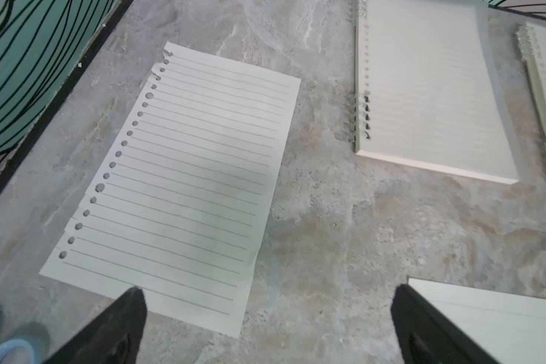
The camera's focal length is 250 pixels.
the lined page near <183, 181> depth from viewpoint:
8.2in.
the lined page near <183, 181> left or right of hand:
Left.
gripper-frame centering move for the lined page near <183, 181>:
2.8in to the left, then 1.1in down.
